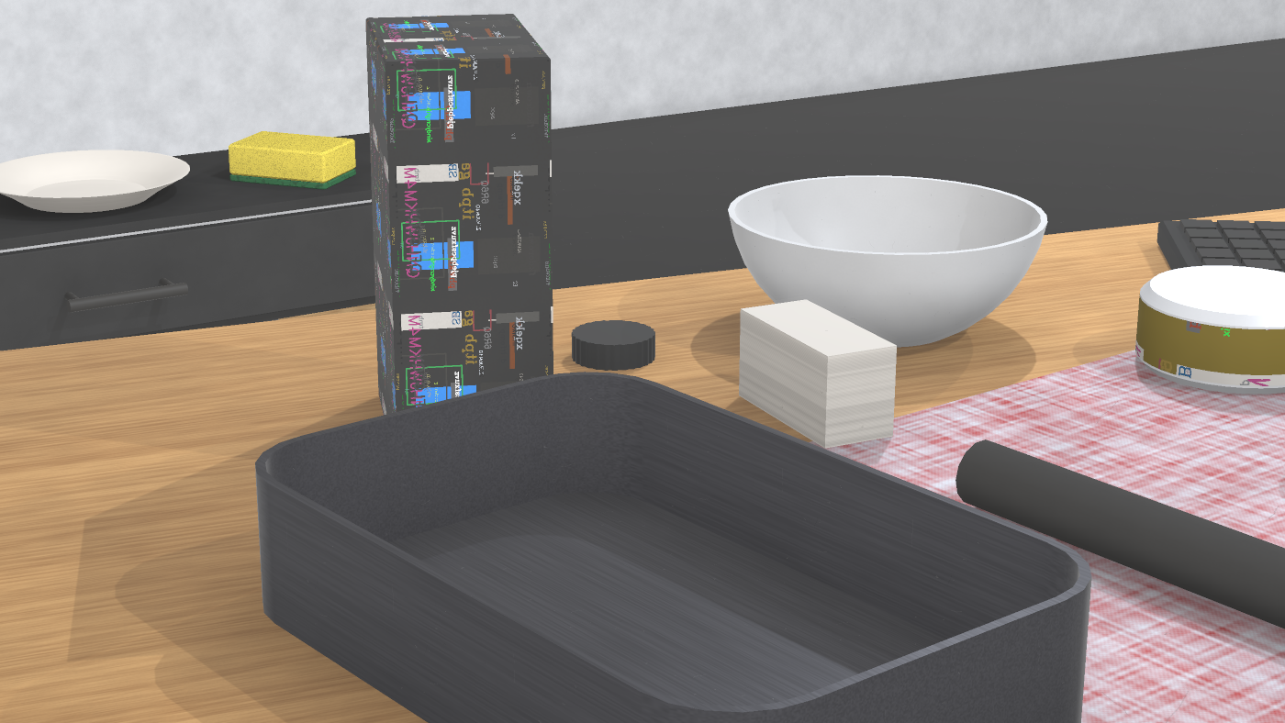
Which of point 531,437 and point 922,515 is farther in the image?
point 531,437

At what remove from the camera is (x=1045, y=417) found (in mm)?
916

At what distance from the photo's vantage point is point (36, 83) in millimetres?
4131

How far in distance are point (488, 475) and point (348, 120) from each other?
3760 millimetres

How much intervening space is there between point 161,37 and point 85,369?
11.113 feet

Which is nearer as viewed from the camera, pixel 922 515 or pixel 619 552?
pixel 922 515

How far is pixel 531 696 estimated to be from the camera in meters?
0.611

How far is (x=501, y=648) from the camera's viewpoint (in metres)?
0.619

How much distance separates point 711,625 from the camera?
0.717 m

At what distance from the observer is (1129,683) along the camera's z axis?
2.249 ft

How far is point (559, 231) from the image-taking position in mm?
3941

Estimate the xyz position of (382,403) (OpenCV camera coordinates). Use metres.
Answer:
(-0.107, 0.017, 0.919)

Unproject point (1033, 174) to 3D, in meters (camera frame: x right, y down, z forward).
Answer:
(0.766, -0.366, 4.367)

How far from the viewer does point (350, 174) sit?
2124 mm

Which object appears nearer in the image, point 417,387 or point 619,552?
point 619,552

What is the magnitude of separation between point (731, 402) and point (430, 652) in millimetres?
309

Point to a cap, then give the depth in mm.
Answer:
[613, 345], 969 mm

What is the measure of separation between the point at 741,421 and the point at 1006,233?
325 mm

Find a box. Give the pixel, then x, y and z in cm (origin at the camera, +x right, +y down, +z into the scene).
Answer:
(459, 205), at (-6.7, -5.7, 82.0)
